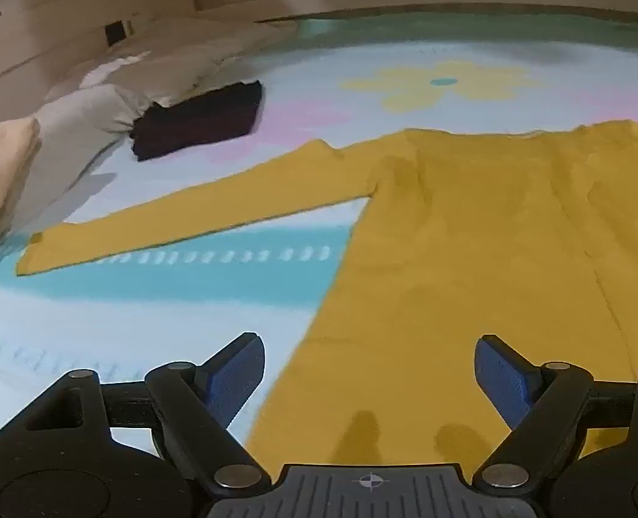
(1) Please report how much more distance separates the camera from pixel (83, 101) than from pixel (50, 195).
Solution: About 4.1 inches further away.
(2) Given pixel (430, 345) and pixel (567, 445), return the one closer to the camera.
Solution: Pixel (567, 445), by the look of it.
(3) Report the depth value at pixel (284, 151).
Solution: Pixel (284, 151) sits about 20.6 inches away.
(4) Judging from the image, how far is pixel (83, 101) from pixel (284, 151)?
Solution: Approximately 15.1 inches.
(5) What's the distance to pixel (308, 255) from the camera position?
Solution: About 13.6 inches from the camera.
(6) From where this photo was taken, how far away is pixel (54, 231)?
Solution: About 17.6 inches.
